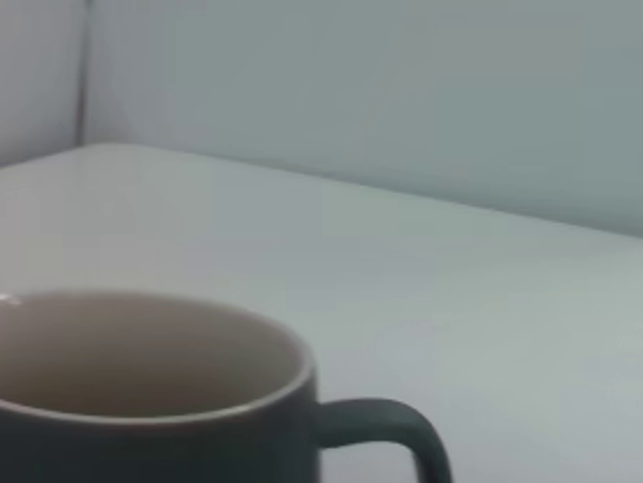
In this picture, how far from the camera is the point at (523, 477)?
about 47.9 cm
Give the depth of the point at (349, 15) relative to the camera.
about 83.6 cm
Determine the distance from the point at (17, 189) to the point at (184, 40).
about 15.2 cm
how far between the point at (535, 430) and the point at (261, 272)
about 20.3 cm
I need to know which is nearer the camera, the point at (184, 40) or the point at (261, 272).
the point at (261, 272)
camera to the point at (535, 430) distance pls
about 52.2 cm
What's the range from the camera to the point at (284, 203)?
about 82.2 cm
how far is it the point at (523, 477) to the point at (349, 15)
about 41.9 cm
